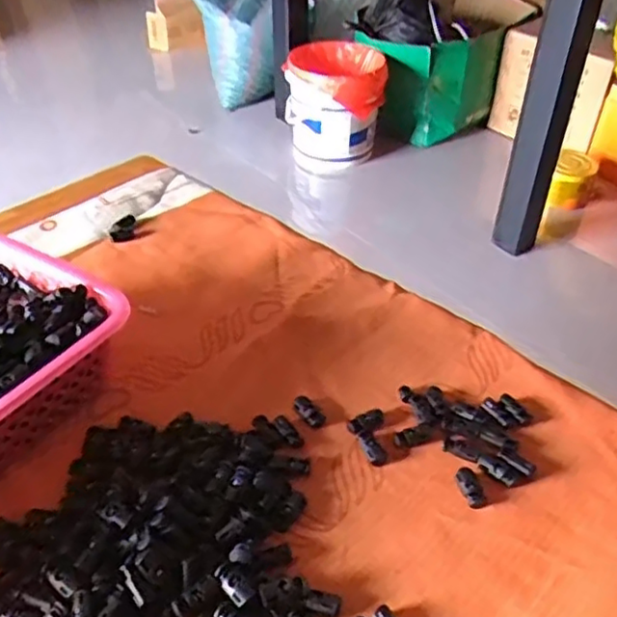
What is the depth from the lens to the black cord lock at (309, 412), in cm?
49.3
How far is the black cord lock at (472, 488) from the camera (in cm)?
43.8
